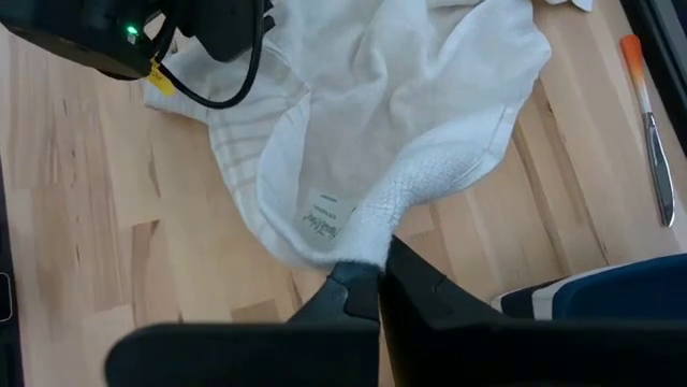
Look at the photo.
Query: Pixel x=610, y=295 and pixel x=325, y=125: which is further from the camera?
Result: pixel x=325, y=125
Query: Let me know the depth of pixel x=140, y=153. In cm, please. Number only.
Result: 35
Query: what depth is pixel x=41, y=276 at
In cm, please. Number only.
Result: 33
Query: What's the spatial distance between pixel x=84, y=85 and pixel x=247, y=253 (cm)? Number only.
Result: 25
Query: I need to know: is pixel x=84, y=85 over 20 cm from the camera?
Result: Yep.
